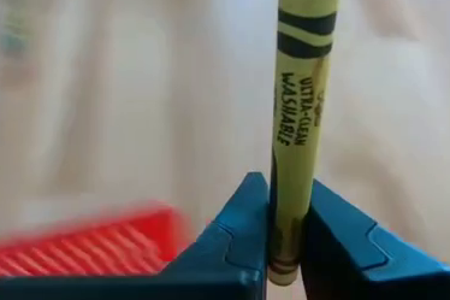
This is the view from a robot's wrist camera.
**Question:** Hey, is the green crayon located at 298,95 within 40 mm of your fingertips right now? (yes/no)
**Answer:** No

